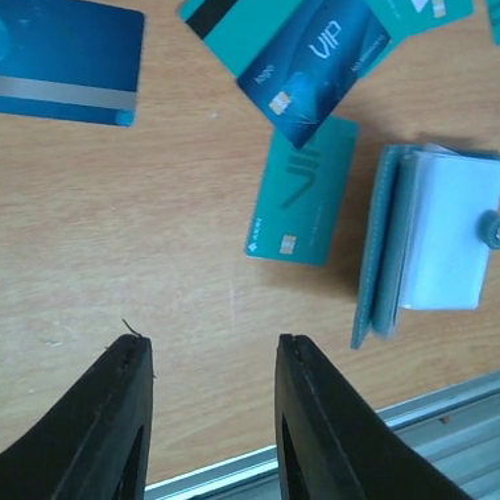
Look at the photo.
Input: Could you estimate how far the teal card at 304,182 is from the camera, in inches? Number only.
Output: 11.4
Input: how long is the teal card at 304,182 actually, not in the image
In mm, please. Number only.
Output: 75
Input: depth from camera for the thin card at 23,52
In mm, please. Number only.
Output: 223
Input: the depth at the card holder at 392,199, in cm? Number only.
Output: 26.7
